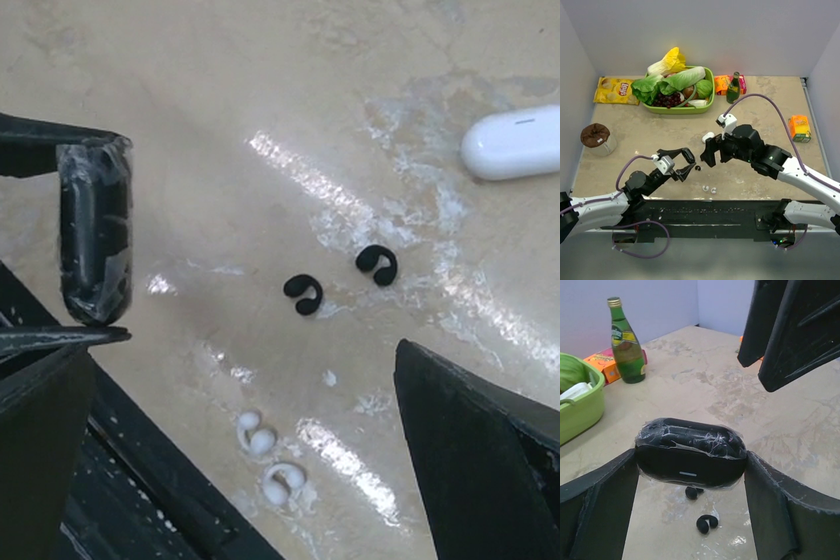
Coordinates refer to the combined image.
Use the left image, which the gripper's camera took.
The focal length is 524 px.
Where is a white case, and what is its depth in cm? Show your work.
Pixel: (524, 142)
Opposite edges: (520, 111), (530, 174)
Size in pixels = √((530 − 520)² + (174 − 111)²) = 64 px
Physical size ≈ 3.7 cm
Distance = focal length × physical size ÷ size in pixels = 524 × 3.7 ÷ 64 = 30.3 cm
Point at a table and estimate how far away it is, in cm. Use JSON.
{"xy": [210, 43], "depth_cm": 39.5}
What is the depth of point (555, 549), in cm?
7.1
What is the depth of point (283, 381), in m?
0.34
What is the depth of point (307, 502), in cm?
33.1
